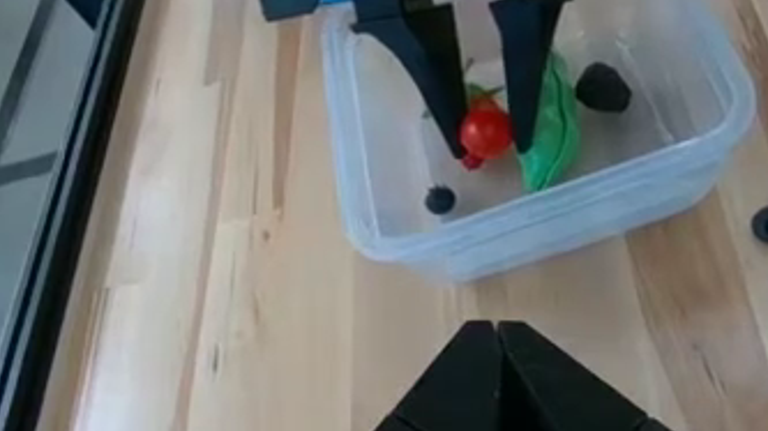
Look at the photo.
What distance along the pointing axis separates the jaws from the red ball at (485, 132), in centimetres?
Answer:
Close to 24.9cm.
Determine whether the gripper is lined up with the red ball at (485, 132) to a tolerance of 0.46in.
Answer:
Nope
